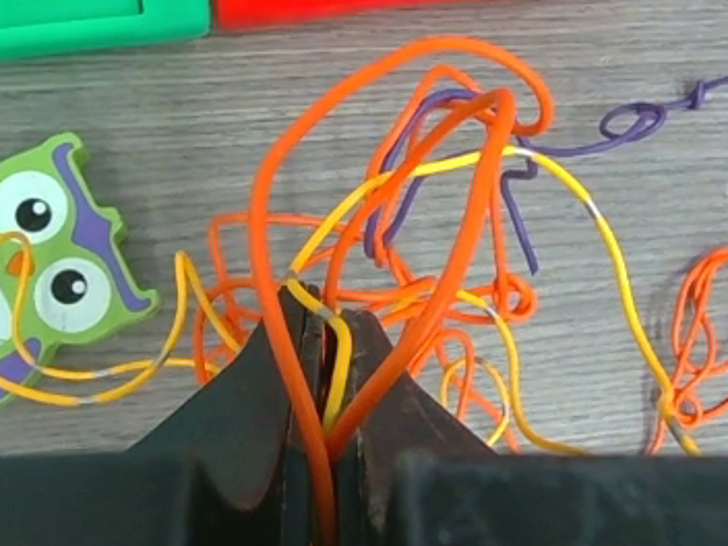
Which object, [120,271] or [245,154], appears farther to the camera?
[245,154]

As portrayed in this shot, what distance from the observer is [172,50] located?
0.236 metres

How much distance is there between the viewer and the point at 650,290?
256 millimetres

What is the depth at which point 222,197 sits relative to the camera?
235mm

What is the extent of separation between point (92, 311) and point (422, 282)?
83mm

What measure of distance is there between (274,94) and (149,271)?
58 mm

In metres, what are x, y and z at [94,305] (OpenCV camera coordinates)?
(-0.063, 0.007, 0.209)

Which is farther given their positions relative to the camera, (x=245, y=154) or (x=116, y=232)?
(x=245, y=154)

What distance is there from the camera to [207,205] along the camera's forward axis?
23.4 centimetres

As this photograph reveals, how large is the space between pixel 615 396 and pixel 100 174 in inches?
5.98

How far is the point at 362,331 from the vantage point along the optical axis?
0.417ft

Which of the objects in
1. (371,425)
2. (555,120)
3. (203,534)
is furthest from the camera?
(555,120)

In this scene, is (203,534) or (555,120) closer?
(203,534)

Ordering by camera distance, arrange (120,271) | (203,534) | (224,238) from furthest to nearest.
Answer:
1. (224,238)
2. (120,271)
3. (203,534)

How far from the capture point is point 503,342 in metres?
0.247

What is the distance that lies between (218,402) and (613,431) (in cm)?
17.6

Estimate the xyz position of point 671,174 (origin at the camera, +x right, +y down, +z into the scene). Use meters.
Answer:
(0.089, -0.029, 0.261)

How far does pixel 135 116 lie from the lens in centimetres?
23.3

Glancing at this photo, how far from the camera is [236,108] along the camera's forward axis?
23.8 centimetres

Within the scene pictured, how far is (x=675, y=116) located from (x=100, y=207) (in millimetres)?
166

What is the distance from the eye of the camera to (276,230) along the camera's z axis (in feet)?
0.773

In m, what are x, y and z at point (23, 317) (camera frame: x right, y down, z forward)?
(-0.079, 0.010, 0.206)

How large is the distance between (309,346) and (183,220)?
12.2 cm
